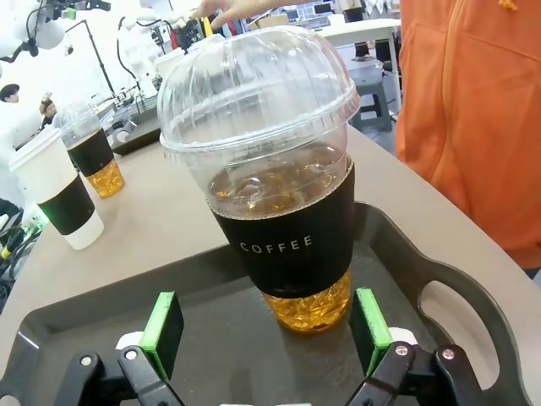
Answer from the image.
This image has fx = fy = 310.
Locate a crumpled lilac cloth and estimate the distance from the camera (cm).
I don't see a crumpled lilac cloth.
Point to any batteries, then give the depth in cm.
I can't spot any batteries.
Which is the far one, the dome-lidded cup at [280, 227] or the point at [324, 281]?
In this photo, of the dome-lidded cup at [280, 227] and the point at [324, 281], the more distant one is the point at [324, 281].
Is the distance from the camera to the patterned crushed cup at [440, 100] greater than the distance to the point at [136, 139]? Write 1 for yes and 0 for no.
I can't answer that: there isn't a patterned crushed cup in the photo.
